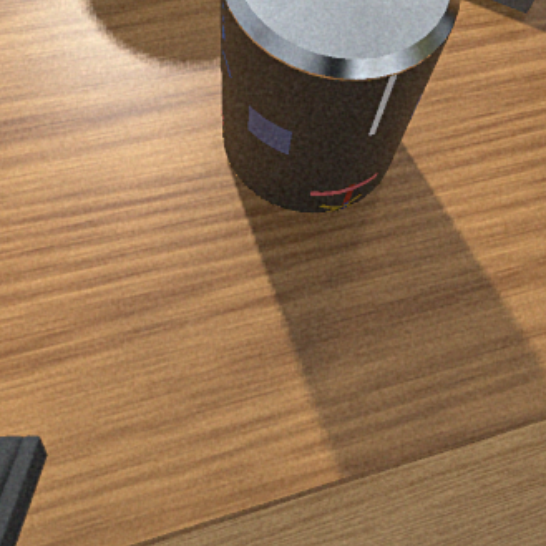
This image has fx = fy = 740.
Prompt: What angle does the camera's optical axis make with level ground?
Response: 72°

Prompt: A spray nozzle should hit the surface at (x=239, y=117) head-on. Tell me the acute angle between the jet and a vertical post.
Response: 90°

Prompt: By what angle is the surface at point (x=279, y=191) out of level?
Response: 90°

